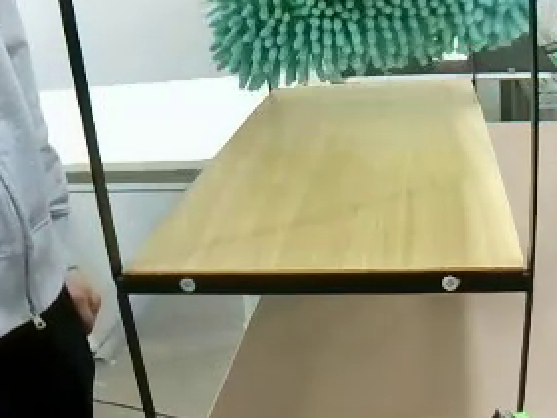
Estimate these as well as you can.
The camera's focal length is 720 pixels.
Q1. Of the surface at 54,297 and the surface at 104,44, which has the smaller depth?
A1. The surface at 54,297 is nearer the lens.

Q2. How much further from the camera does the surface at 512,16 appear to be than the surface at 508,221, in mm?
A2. The surface at 512,16 sits 187 mm further back.

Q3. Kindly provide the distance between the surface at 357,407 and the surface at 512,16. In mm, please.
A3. My estimate is 328 mm.

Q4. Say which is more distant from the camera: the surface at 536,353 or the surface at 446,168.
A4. It's the surface at 536,353.

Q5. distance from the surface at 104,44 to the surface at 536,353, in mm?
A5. Straight line: 2205 mm.

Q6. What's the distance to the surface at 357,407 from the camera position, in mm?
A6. 491 mm, roughly.

